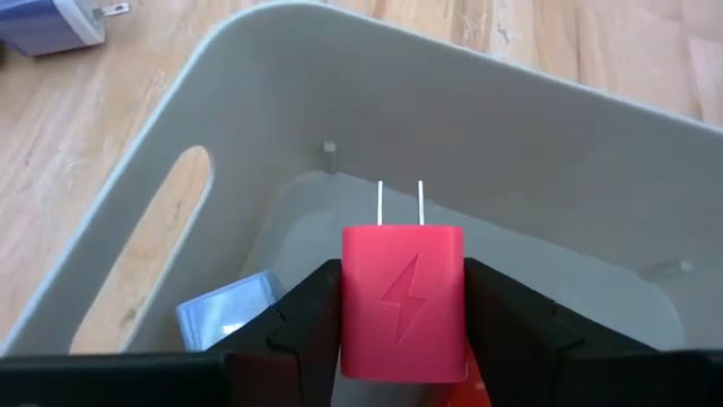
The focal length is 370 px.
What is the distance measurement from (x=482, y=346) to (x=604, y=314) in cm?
10.0

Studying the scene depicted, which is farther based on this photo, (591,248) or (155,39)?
(155,39)

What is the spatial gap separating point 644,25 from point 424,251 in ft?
0.762

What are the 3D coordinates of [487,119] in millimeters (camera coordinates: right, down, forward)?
(35, -25, 105)

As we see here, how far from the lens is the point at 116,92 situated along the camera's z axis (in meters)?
0.171

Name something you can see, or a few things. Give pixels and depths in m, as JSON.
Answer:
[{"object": "red charger", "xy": [402, 300], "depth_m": 0.091}]

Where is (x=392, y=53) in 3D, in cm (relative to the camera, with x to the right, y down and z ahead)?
(0.7, -4.0, 9.4)

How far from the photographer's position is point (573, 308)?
0.154 m

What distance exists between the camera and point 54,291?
63 millimetres

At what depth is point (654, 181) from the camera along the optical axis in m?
0.106

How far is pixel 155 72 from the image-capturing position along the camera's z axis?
0.578 feet

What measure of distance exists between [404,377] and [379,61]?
0.265 feet

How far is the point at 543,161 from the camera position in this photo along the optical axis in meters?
0.114

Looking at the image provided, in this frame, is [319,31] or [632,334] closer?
[319,31]

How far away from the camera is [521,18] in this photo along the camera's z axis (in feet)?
0.692

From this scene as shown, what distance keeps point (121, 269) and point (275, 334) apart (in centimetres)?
11.5

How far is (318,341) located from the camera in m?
0.072

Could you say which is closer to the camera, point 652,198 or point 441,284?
point 441,284
